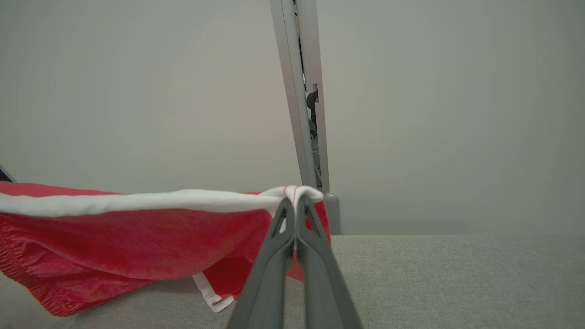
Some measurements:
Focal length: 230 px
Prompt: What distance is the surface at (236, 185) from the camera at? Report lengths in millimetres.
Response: Depth: 599 millimetres.

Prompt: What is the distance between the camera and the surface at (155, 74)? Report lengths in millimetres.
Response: The camera is 462 millimetres from the surface at (155, 74).

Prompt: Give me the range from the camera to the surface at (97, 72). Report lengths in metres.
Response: 0.472 metres.

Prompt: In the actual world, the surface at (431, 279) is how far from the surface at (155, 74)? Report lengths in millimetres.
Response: About 588 millimetres.

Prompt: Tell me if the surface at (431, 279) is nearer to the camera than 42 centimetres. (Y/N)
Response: Y

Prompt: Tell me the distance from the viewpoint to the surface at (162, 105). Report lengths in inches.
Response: Roughly 19.7 inches.

